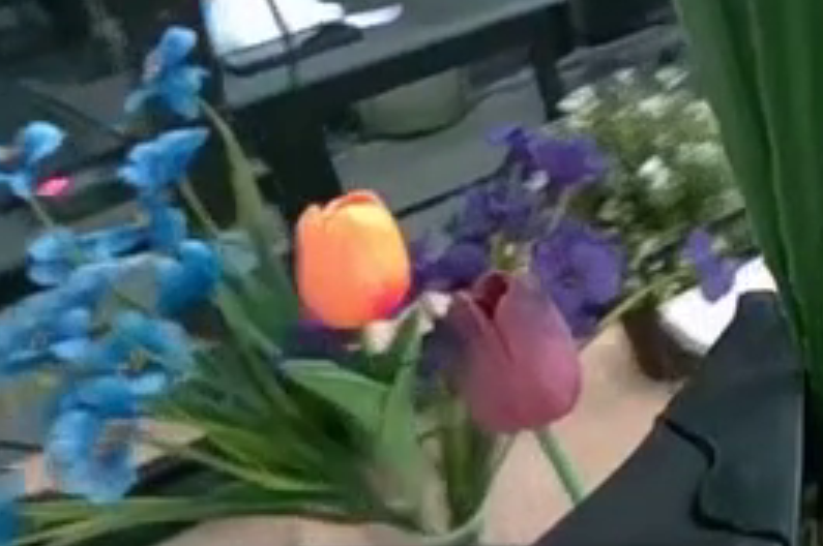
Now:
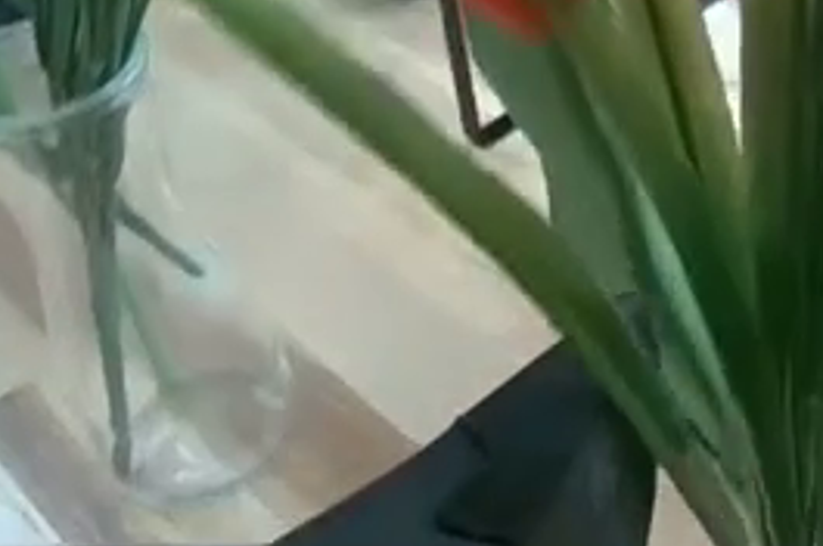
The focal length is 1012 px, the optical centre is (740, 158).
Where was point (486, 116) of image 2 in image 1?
hidden
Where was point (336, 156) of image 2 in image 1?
hidden
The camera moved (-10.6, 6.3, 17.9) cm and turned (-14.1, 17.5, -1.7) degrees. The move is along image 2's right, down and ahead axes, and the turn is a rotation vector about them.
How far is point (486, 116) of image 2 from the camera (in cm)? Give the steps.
Match in image 1: hidden, so can't triangulate
Depth ≈ 45.4 cm
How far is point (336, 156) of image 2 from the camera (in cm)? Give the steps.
Match in image 1: hidden, so can't triangulate
Depth ≈ 43.2 cm
